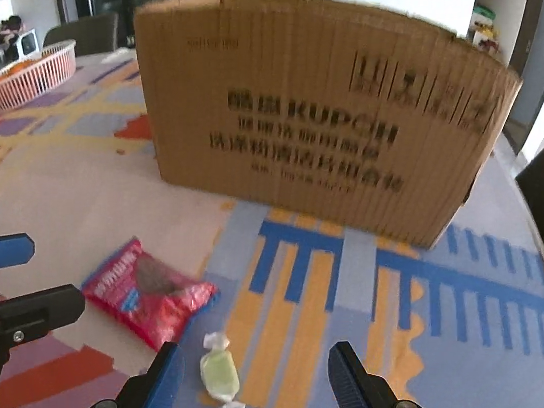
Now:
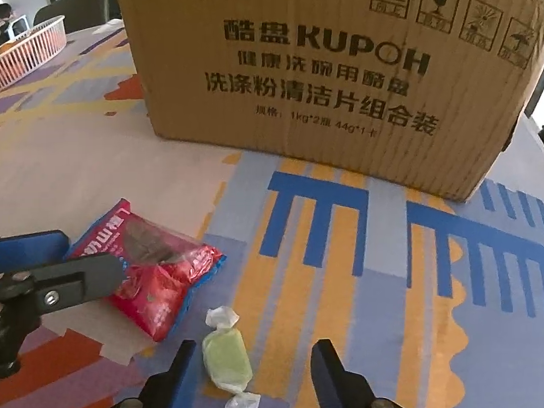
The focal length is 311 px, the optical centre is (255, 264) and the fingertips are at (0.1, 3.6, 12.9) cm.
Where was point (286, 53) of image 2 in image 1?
[278, 121]
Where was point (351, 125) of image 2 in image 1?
[330, 183]
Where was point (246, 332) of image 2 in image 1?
[236, 354]
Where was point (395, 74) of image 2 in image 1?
[368, 142]
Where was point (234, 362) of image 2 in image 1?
[225, 377]
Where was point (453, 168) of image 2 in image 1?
[418, 220]
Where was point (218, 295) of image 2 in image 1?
[214, 323]
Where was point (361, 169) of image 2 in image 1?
[339, 219]
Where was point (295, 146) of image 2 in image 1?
[282, 198]
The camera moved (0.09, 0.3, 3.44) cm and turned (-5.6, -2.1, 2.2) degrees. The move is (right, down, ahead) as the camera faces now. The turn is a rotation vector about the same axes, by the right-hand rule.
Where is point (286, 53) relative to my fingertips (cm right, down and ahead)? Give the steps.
Match in image 1: (278, 121)
Lens distortion: too large to triangulate
Estimated depth ≈ 13.0 cm
Right of the camera ≈ 1.5 cm
Down from the camera ≈ -10.6 cm
From the fingertips = (right, down, depth) - fingertips = (1.5, -10.6, 13.0) - (0.1, 3.6, 12.9) = (1.4, -14.2, 0.1) cm
Is that point where the fingertips would close? no
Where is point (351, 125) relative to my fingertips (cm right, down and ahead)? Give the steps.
Match in image 1: (330, 183)
Lens distortion: too large to triangulate
Estimated depth ≈ 15.7 cm
Right of the camera ≈ 5.4 cm
Down from the camera ≈ -7.8 cm
From the fingertips = (right, down, depth) - fingertips = (5.4, -7.8, 15.7) - (0.1, 3.6, 12.9) = (5.3, -11.4, 2.8) cm
Is that point where the fingertips would close? no
